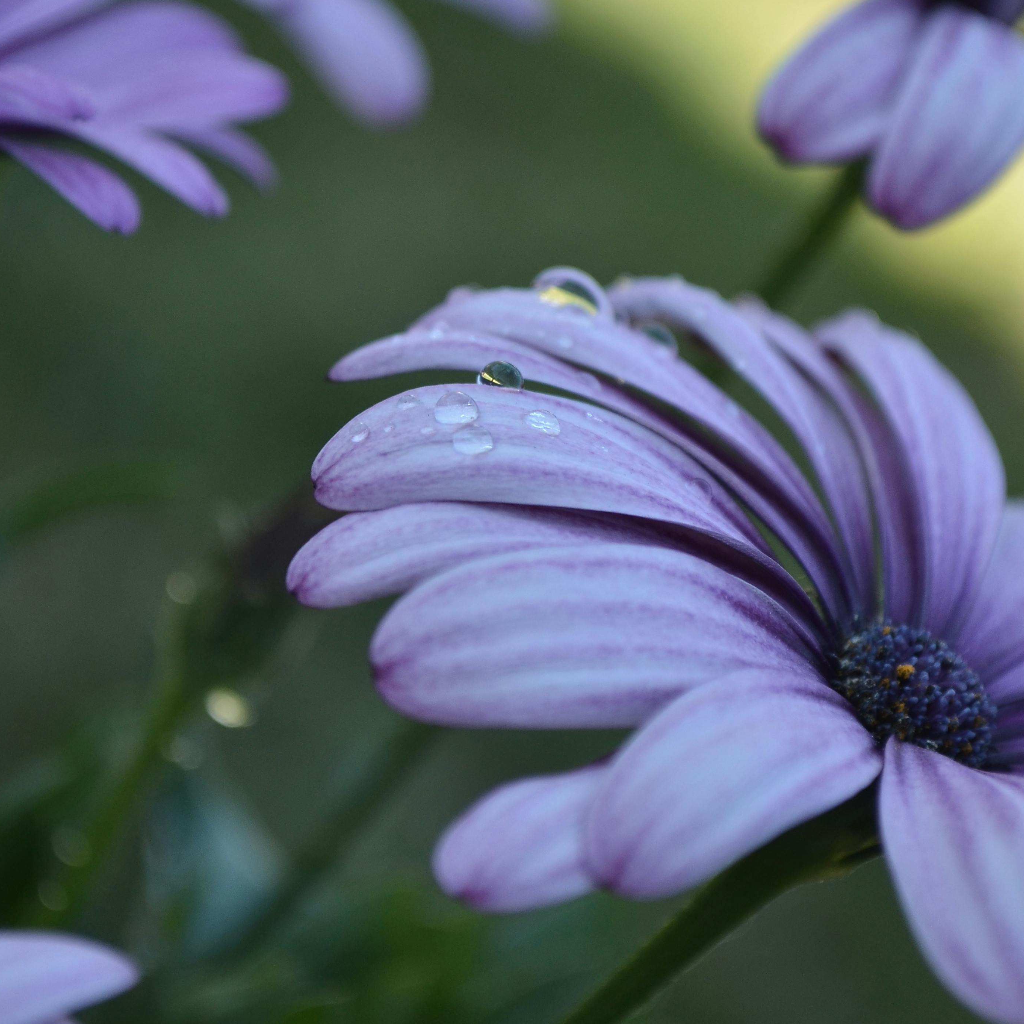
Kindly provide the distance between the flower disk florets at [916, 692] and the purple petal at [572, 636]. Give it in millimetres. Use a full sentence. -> The straight-line distance between the flower disk florets at [916, 692] and the purple petal at [572, 636] is 29 millimetres.
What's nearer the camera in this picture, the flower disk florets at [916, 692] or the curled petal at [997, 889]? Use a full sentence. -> Comparing the flower disk florets at [916, 692] with the curled petal at [997, 889], the nearer to the camera is the curled petal.
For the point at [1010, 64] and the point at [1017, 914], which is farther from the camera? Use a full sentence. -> When the point at [1010, 64] and the point at [1017, 914] are compared by camera distance, the farther is the point at [1010, 64].
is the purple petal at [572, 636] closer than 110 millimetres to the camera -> no
